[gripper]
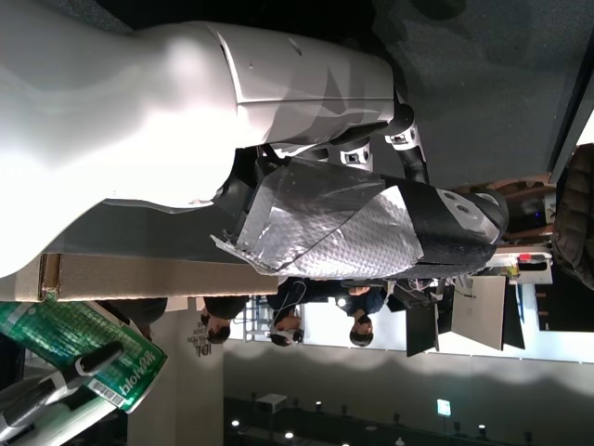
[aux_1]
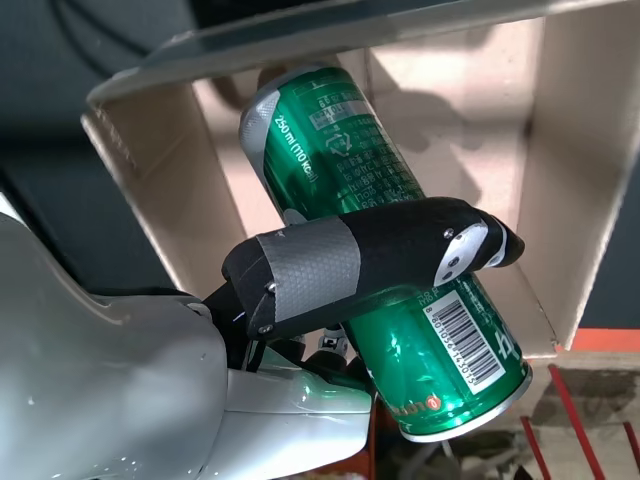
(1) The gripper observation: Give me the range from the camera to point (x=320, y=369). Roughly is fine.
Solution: About 372 centimeters
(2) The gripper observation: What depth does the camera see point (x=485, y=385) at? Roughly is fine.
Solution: About 329 centimeters
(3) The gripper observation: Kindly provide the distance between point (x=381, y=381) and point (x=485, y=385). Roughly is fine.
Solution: About 92 centimeters
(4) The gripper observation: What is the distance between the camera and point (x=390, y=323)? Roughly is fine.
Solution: About 368 centimeters
